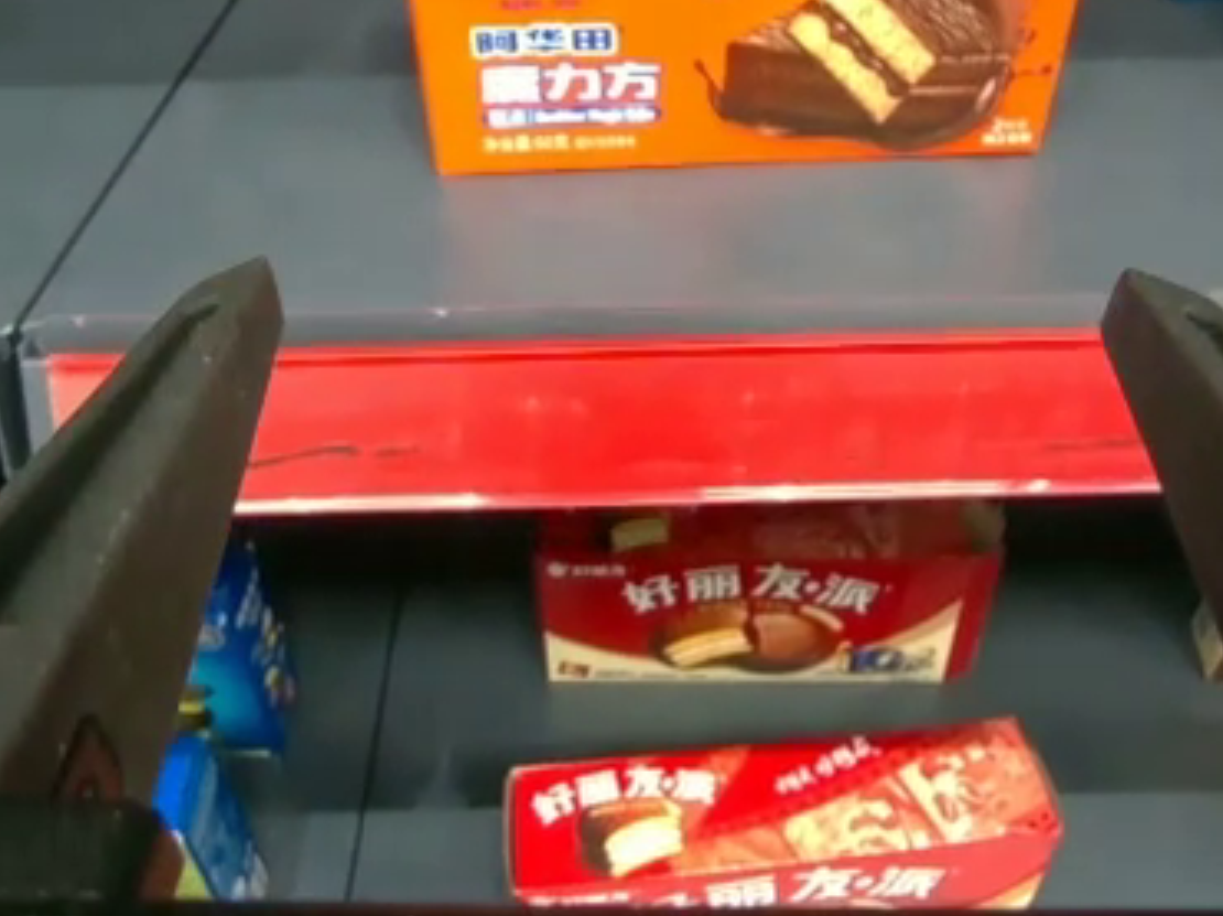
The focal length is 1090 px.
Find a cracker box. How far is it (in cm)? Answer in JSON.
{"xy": [867, 818], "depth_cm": 48.8}
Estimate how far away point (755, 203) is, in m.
0.310
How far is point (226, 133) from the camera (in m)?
0.343
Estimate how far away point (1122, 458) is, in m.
0.271
